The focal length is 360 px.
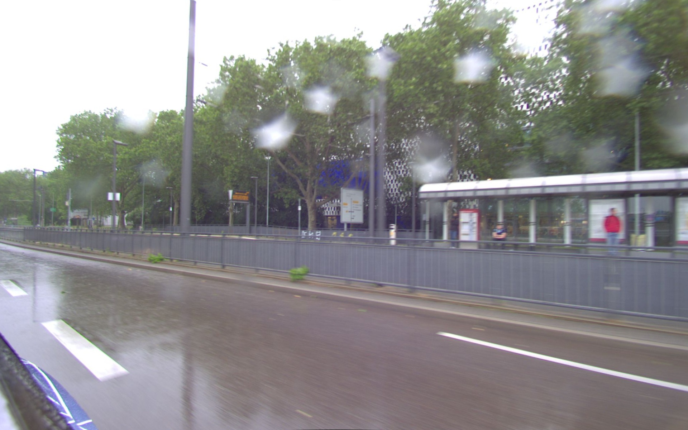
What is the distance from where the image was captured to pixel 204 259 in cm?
1025

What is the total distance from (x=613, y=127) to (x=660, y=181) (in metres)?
16.9

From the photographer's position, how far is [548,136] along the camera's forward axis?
2358cm

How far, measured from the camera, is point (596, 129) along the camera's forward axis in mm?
26729

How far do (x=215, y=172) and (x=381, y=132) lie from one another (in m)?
42.9

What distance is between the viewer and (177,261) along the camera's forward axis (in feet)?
37.1

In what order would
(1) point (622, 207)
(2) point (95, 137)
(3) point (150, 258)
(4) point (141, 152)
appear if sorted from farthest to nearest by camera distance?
(2) point (95, 137)
(4) point (141, 152)
(1) point (622, 207)
(3) point (150, 258)

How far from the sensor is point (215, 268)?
382 inches

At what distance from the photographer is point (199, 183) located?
53.7m

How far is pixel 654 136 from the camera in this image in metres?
23.7

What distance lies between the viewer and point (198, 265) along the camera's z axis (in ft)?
34.0

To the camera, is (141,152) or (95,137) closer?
(141,152)

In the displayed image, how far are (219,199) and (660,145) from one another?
58.5 metres

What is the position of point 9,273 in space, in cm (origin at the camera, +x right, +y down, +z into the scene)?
(-941, 167, 1022)

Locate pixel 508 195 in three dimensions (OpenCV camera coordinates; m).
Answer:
(8.13, -0.87, 17.09)

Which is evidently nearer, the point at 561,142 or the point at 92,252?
the point at 92,252

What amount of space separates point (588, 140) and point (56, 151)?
72687 millimetres

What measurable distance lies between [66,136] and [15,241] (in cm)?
4789

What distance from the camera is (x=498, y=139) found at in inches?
1357

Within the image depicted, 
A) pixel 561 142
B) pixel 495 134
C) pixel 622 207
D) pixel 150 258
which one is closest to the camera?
pixel 150 258

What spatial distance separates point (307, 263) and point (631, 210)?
14.1m

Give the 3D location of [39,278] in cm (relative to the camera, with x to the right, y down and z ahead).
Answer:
(-788, 167, 942)

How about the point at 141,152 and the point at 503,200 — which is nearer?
the point at 503,200
